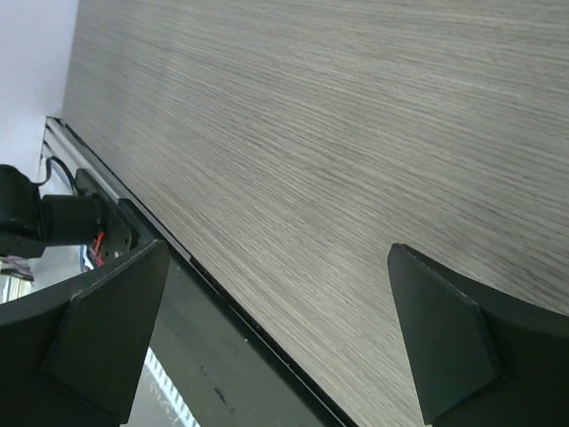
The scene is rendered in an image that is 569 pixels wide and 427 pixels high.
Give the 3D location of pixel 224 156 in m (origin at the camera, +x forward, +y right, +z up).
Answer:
(0.320, -0.050, 0.048)

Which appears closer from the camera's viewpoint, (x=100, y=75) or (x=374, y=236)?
(x=374, y=236)

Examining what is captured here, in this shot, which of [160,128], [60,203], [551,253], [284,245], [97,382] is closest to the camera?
[97,382]

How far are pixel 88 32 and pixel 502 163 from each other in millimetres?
584

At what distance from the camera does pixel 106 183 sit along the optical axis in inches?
19.10

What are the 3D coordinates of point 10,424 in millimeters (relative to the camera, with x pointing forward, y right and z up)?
(70, -50, -38)

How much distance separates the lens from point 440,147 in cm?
19.5

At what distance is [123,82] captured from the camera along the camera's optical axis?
46.0 centimetres

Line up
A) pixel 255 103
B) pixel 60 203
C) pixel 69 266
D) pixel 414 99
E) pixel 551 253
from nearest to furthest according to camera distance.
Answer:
pixel 551 253 < pixel 414 99 < pixel 255 103 < pixel 60 203 < pixel 69 266

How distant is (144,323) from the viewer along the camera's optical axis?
12.7 centimetres

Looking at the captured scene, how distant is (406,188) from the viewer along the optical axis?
8.19 inches

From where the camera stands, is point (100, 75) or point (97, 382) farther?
point (100, 75)

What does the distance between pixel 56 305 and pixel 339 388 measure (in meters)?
0.198

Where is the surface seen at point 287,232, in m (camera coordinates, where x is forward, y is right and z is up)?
(0.270, 0.002, -0.013)

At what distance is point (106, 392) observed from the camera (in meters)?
0.101

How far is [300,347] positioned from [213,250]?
0.380 feet

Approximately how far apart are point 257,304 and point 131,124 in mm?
279

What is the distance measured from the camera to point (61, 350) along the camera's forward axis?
8.0cm

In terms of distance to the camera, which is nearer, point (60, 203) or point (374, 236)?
point (374, 236)

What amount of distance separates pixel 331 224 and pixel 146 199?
253 mm

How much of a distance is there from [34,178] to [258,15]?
2.023 ft

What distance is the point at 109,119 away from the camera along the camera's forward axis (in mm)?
489

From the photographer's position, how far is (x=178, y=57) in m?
0.372
